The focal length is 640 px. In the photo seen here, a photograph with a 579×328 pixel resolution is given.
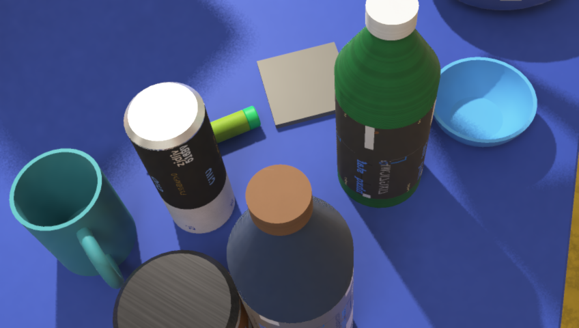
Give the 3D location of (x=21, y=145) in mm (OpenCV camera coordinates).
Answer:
(-239, -17, 570)

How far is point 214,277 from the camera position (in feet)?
1.23

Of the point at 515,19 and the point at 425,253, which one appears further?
the point at 515,19

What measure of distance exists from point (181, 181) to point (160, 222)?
97mm

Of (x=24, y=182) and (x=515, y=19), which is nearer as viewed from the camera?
(x=24, y=182)

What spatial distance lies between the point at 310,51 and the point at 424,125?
0.637 ft

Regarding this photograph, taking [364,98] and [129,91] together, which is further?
[129,91]

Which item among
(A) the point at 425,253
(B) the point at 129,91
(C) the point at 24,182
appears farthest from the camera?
(B) the point at 129,91

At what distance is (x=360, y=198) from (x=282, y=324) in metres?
0.18

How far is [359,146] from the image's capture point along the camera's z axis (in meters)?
0.44

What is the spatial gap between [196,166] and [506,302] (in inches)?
9.57

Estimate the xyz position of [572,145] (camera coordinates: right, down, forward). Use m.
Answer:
(0.232, -0.015, 0.526)

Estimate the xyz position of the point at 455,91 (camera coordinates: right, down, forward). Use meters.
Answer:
(0.143, -0.062, 0.551)

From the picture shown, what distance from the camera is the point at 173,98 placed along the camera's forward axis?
0.41m

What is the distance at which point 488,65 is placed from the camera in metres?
0.54

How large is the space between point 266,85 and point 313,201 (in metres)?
0.27

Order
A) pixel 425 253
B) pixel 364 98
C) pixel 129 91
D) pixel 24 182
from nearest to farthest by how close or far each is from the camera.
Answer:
pixel 364 98, pixel 24 182, pixel 425 253, pixel 129 91

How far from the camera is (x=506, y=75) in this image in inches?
21.15

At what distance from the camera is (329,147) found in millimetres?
543

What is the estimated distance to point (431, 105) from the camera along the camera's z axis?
417mm

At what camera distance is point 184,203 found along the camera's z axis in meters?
0.46

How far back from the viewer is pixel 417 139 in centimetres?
43.7

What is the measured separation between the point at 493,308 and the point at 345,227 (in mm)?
183
